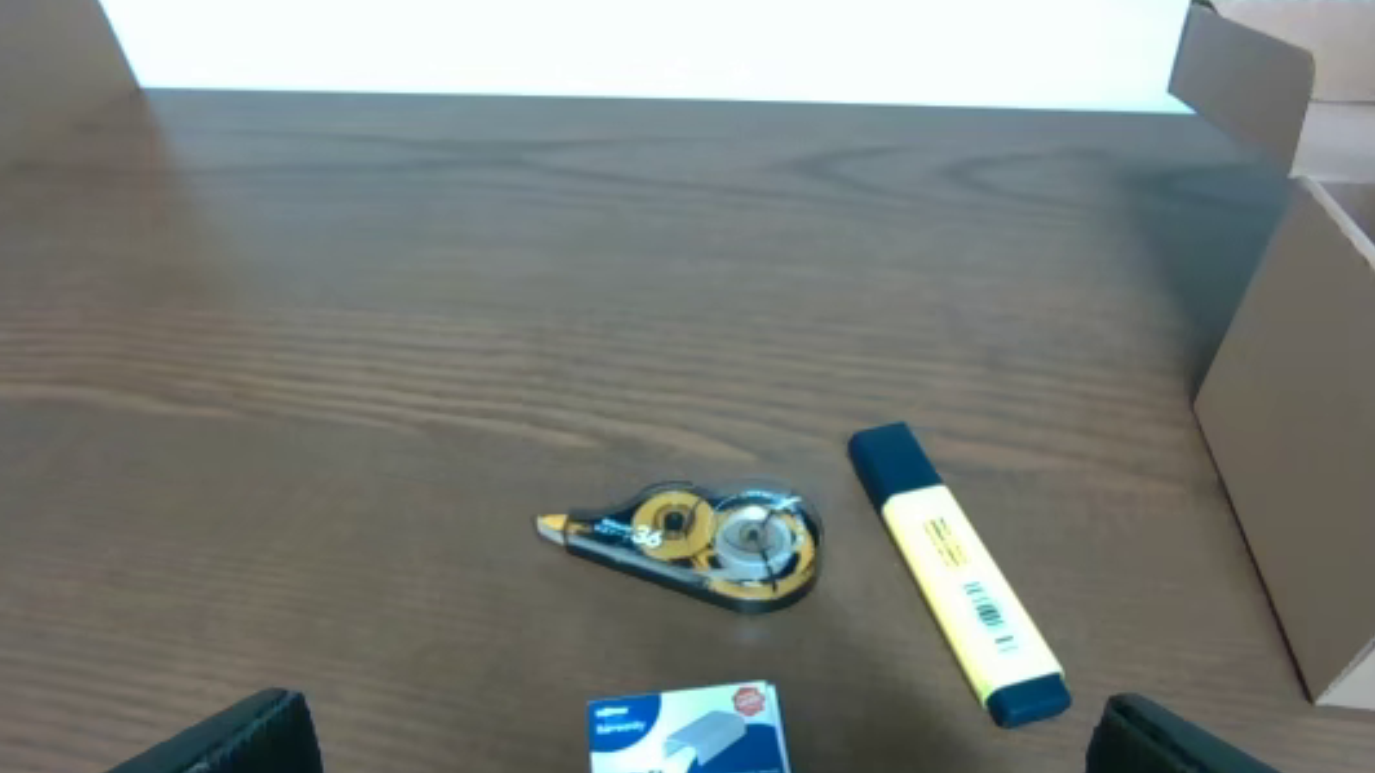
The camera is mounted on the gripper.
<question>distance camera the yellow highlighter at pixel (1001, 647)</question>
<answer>24.3 cm</answer>
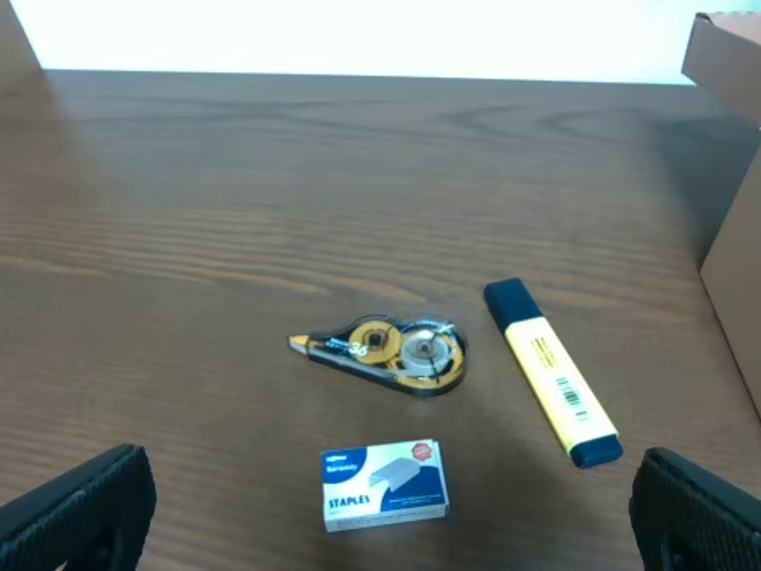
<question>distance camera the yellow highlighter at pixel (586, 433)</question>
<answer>23.9 cm</answer>
